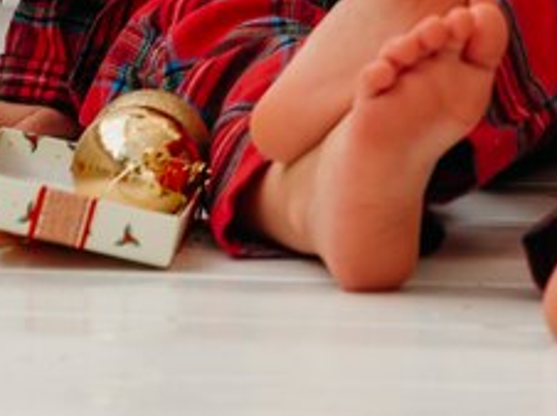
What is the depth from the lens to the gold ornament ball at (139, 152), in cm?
265.3
